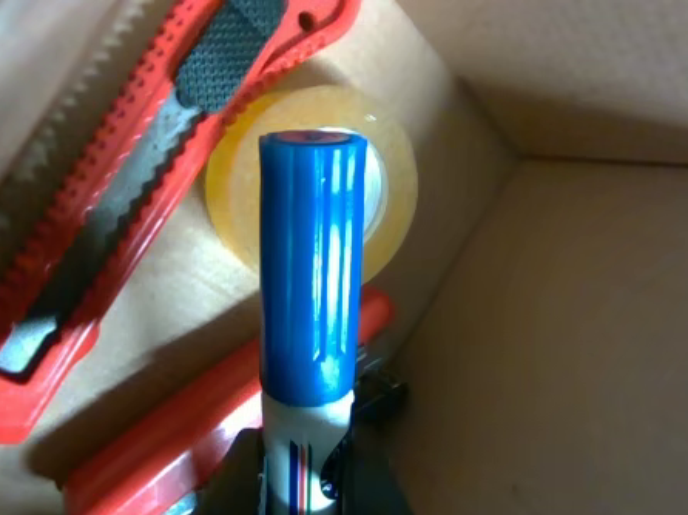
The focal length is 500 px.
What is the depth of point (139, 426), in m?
0.133
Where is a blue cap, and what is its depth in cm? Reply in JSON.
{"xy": [312, 161], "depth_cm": 6.6}
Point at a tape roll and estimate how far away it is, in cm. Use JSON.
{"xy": [329, 107], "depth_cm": 12.4}
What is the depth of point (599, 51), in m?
0.116
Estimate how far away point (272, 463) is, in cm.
8.0
